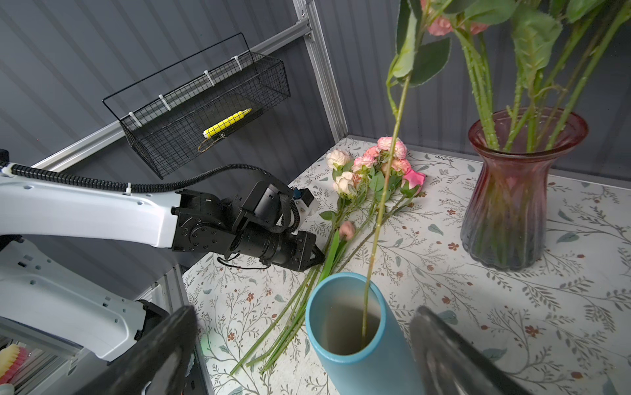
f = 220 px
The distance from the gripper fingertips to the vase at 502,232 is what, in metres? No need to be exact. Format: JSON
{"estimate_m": 0.34}
